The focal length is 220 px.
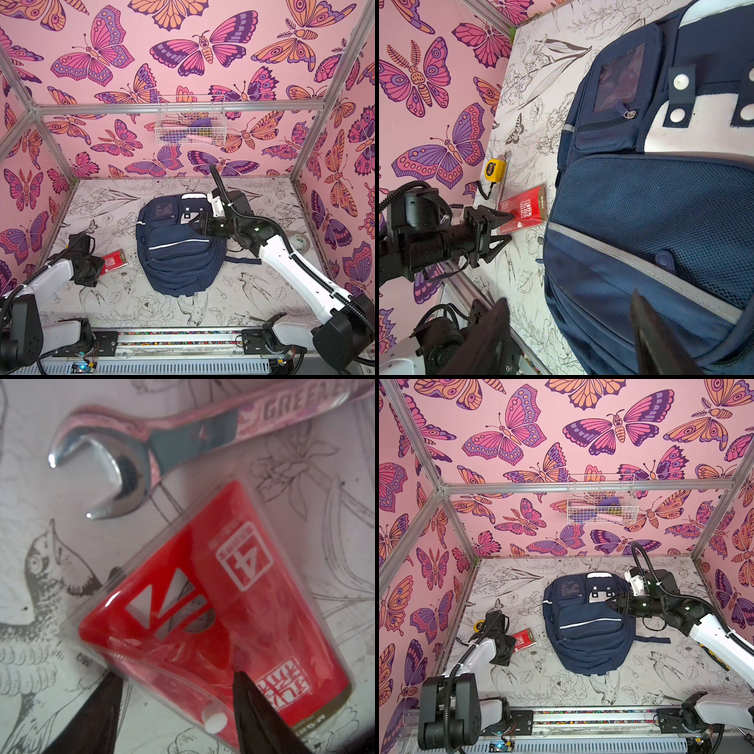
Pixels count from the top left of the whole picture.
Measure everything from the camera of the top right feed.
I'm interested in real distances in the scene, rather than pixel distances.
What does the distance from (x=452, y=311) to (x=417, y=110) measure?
0.504m

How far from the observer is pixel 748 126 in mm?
187

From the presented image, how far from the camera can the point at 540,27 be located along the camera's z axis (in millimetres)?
600

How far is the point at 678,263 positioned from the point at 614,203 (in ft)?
0.282

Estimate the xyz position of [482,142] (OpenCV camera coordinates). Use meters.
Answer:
(-0.278, -0.140, 0.742)

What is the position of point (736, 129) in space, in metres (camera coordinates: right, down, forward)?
(0.148, -0.047, 0.193)

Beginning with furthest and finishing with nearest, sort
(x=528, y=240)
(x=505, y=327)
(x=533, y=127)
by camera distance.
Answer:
(x=533, y=127) → (x=528, y=240) → (x=505, y=327)

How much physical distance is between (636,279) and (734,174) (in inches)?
4.69

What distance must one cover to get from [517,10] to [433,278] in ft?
2.624

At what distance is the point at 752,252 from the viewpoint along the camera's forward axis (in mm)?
160

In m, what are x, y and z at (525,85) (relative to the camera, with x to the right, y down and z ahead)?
(-0.111, -0.257, 0.599)

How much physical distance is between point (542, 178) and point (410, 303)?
56.3 cm

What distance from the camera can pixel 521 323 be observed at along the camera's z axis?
0.462 meters

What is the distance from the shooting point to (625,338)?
0.216 meters

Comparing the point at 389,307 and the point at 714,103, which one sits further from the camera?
the point at 389,307

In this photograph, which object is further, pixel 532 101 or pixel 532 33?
pixel 532 33

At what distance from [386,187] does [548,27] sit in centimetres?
57.0

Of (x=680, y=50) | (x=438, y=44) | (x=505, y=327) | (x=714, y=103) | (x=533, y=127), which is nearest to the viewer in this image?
(x=505, y=327)

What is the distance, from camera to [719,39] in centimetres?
22.1

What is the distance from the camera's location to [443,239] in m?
0.399

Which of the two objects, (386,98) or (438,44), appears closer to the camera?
(386,98)

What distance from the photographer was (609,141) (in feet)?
0.941

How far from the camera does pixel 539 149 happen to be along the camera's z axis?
1.696 ft
